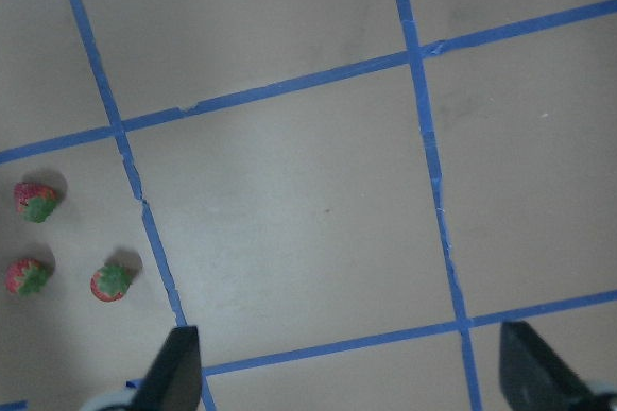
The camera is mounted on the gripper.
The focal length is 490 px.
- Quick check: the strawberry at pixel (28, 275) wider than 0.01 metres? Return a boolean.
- True
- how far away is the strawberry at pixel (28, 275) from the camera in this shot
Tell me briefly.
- The z-distance from the camera to the strawberry at pixel (28, 275) is 41.5 centimetres.
